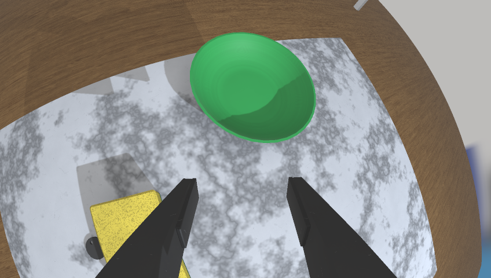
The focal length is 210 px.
am i left of the spot at pixel <41, 166>
1) Yes
2) No
2)

Estimate the distance between the fingertips and the key.
1) 3.6 inches
2) 1.7 inches
3) 7.5 inches
3)

Up or down, and how much, to bring the fingers in line with the bowl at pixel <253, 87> in the wrist camera picture?
1) 1.3 inches up
2) 1.3 inches down
1)

Which direction, up or down in its own view, must the hand go to point right at the spot at pixel <82, 199>?
1) down
2) up
1)

Could you work out the full three-part move from my fingertips to the spot at pixel <226, 204>?
1) 0.7 inches to the left; 3.1 inches down; 3.1 inches forward
2) 0.7 inches to the left; 3.1 inches up; 3.1 inches forward
1)

Side of the bowl with respect to the end effector: left or right?
1) right
2) left
1)

Would moving the gripper 0.8 inches in its pointing direction leave it still before the spot at pixel <82, 199>?
1) Yes
2) No
1)

